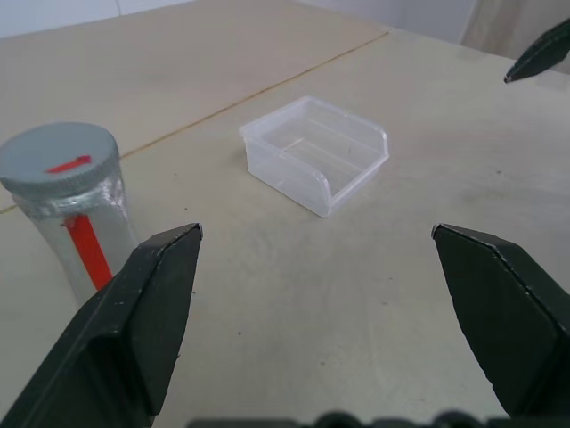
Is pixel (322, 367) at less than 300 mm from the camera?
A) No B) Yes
B
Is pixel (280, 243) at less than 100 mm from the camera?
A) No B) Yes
A
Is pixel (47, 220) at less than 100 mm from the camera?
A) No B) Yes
A
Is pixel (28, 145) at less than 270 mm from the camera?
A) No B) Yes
B
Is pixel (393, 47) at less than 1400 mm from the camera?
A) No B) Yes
B
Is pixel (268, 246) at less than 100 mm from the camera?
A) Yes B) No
B
